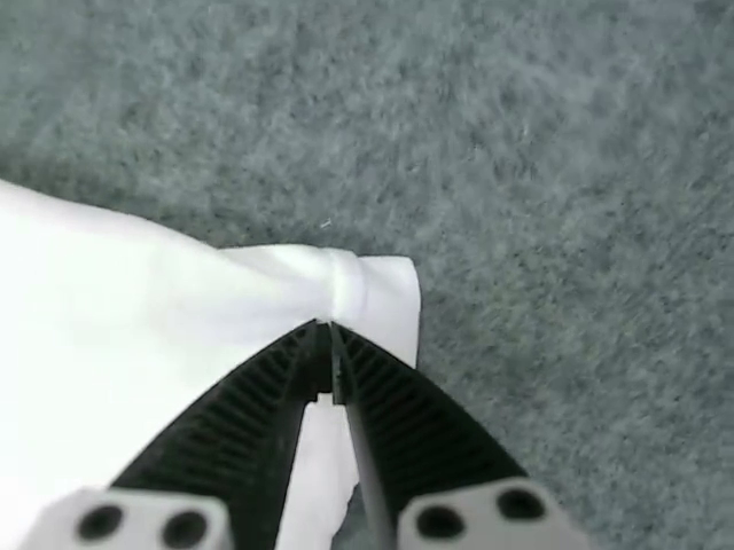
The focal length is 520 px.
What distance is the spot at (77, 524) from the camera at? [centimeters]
About 7.0 centimeters.

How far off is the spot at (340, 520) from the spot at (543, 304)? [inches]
About 3.3 inches.

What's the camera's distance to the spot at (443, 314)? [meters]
About 0.139 meters.

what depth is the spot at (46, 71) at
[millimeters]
About 114 millimeters.

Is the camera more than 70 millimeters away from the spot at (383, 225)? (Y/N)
Y.

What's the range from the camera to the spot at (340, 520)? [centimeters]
About 15.1 centimeters.

